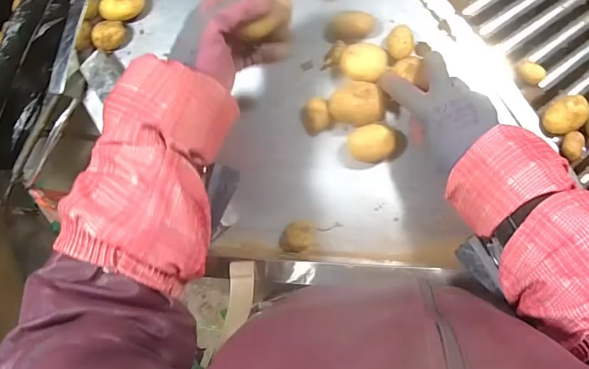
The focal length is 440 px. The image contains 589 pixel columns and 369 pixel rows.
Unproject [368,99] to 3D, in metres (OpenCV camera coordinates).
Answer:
(0.074, -0.087, 0.443)

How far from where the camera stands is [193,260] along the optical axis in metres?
0.324

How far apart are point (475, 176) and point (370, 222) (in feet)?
0.487

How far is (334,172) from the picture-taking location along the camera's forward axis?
49.2 centimetres

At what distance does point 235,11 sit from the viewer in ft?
1.137

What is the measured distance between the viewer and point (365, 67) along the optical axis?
1.511 feet

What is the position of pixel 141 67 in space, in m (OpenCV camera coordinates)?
(-0.126, -0.096, 0.336)

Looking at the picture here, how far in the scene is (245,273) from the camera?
1.443 ft

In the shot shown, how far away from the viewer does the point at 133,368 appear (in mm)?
234

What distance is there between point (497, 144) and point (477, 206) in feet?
0.191

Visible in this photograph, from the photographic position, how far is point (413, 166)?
46.4 centimetres

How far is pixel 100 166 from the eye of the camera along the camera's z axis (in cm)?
32.8

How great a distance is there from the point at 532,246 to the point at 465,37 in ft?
0.900

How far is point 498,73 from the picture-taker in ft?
1.519

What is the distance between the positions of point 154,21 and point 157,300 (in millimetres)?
376

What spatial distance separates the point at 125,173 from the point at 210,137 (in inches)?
3.18

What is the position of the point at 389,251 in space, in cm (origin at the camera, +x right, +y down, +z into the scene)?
(10.3, 7.3, 47.1)

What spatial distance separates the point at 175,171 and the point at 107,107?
0.083 m
